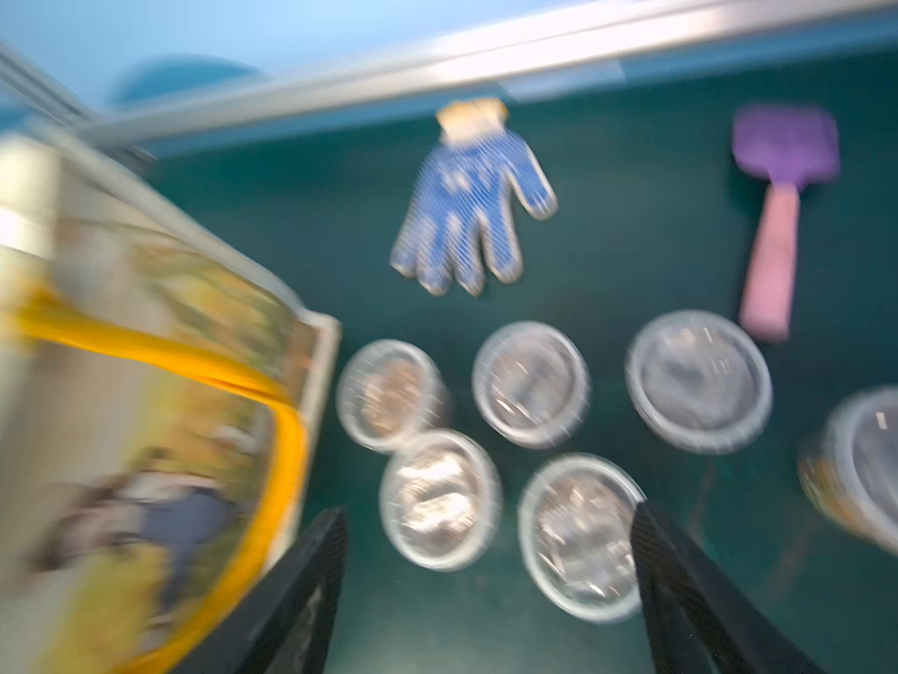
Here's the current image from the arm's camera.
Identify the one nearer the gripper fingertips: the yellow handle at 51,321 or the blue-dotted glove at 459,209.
yellow handle

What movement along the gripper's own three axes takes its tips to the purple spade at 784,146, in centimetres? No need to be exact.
25 to the right, 7 up, 28 forward

